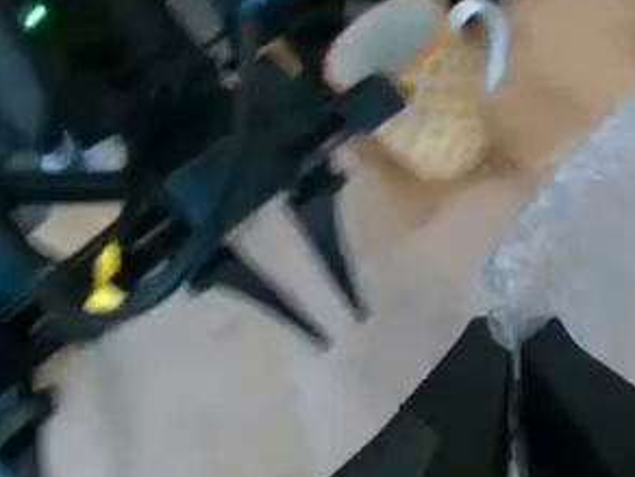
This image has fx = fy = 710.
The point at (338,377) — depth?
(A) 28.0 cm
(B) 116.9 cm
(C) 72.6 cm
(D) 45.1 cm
D
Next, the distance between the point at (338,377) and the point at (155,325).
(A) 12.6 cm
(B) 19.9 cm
B
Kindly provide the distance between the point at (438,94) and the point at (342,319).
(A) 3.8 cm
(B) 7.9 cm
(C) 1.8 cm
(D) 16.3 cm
D
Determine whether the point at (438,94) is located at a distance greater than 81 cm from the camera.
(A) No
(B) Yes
A
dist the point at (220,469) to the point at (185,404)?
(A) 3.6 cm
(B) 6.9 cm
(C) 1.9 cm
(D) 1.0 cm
B
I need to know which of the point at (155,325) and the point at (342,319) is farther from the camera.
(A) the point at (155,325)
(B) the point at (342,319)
A
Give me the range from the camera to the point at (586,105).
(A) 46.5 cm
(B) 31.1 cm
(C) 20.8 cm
A
